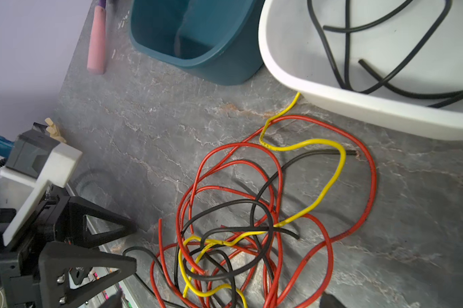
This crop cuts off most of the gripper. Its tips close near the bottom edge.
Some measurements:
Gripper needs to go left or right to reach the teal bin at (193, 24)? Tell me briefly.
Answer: left
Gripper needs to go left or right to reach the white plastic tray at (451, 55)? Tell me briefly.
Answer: right
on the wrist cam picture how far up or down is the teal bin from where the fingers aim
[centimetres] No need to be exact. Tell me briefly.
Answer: Target offset 12 cm up.
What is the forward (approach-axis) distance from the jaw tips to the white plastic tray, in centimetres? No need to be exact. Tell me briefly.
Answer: Roughly 10 cm.
